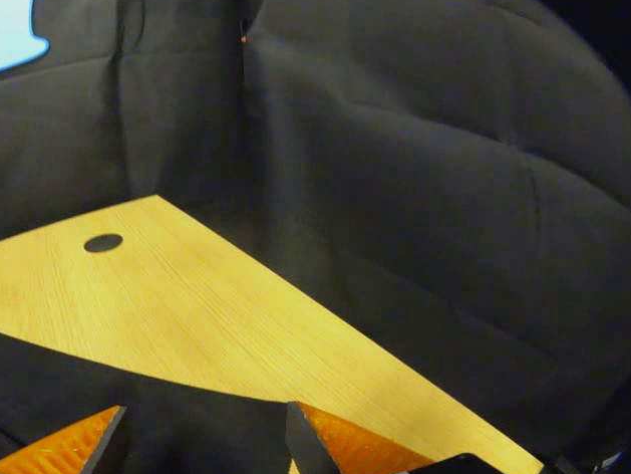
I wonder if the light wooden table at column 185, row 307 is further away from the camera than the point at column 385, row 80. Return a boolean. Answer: false
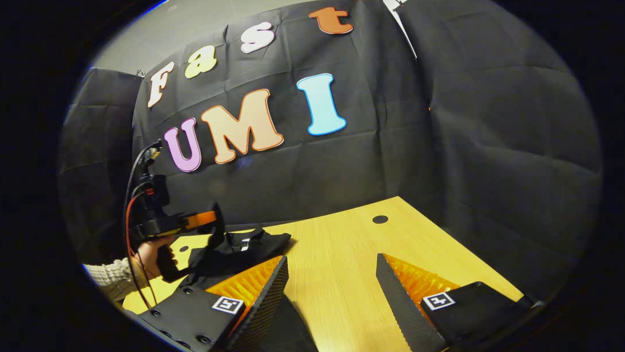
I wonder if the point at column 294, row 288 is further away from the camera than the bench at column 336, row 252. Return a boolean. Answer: false
